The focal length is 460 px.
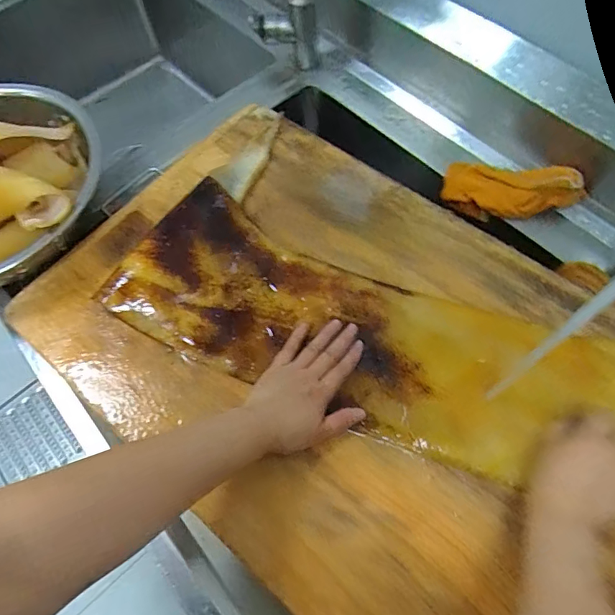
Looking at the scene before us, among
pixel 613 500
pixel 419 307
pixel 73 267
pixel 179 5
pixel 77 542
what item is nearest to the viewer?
pixel 77 542

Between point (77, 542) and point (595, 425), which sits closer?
point (77, 542)

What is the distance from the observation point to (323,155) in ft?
2.068

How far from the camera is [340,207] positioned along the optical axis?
0.592m

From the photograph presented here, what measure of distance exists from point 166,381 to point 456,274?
0.351 metres

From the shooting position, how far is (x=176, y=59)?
1228 mm

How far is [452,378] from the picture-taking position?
0.473 m

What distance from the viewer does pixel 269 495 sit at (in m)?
0.441

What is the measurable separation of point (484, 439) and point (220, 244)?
35.4 cm

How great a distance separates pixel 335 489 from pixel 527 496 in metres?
0.171

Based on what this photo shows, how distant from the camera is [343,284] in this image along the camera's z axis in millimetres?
527

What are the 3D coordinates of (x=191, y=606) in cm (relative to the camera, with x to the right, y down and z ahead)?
(-10.8, 27.9, 42.6)

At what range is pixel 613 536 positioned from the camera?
0.406m

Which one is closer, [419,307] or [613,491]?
[613,491]

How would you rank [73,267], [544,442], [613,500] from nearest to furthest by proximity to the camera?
[613,500], [544,442], [73,267]

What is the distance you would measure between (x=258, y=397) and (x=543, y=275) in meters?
0.358

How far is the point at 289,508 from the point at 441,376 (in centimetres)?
20.1

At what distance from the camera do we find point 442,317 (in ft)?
1.665

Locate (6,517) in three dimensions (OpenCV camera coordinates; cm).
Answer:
(-17.6, 12.3, 26.6)

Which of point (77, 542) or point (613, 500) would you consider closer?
point (77, 542)

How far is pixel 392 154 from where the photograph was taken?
725 mm

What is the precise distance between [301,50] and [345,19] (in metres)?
0.081

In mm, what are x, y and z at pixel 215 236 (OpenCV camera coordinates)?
(-108, -84, 539)
